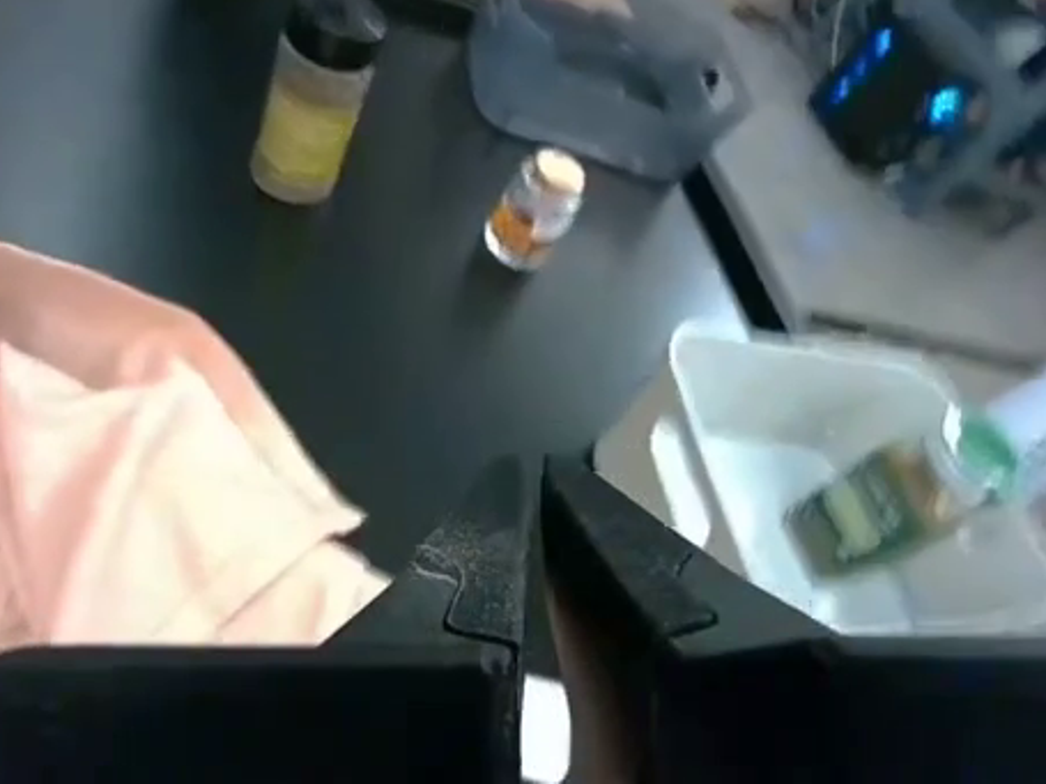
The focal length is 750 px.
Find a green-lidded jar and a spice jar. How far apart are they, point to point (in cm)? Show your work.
Green-lidded jar: pixel (927, 481), depth ~ 33.6 cm
Spice jar: pixel (334, 28), depth ~ 33.4 cm
Gap across the image ~ 33.6 cm
Depth gap = 33.6 - 33.4 = 0.2 cm
Straight-line distance = sqrt(gap across the image**2 + depth gap**2) = sqrt(33.6**2 + 0.2**2) = 33.6 cm
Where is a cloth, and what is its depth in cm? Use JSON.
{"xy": [33, 481], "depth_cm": 23.8}
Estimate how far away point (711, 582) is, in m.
0.068
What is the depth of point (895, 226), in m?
2.889
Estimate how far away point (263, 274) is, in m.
0.366
